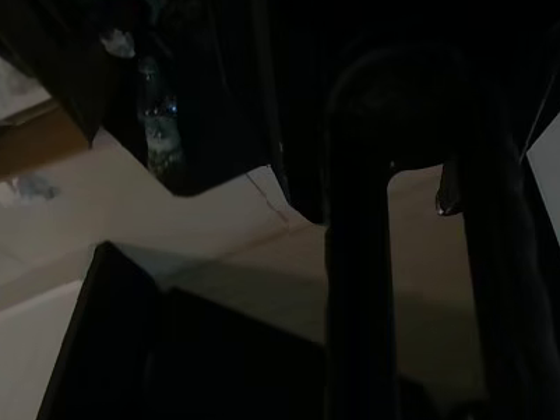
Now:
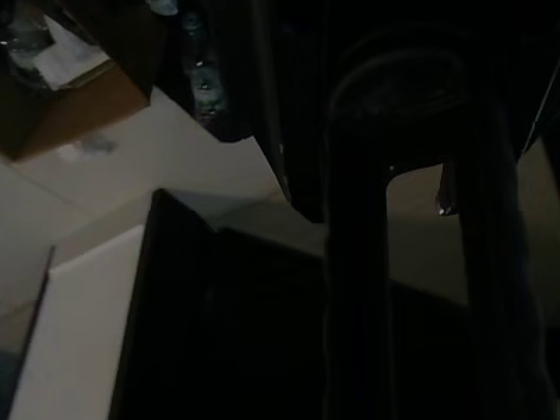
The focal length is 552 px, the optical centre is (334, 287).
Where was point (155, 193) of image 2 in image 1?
[100, 246]
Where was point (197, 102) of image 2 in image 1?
[150, 151]
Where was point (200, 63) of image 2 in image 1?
[155, 110]
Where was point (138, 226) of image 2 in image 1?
[77, 281]
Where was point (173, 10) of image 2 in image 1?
[130, 52]
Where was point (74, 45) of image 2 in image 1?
[11, 76]
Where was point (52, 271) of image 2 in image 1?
out of view
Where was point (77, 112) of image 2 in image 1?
[12, 151]
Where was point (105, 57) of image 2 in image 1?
[46, 94]
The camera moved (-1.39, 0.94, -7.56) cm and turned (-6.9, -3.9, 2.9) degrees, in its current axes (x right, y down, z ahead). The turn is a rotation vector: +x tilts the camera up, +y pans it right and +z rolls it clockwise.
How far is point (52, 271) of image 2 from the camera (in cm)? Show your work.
Same point in image 1: out of view, so can't triangulate
Depth ≈ 123.0 cm
